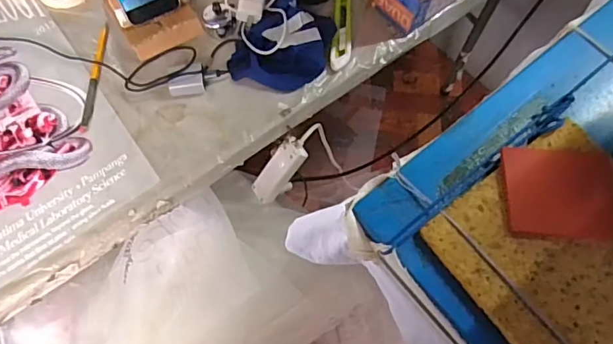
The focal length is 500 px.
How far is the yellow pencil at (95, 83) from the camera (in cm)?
71.8
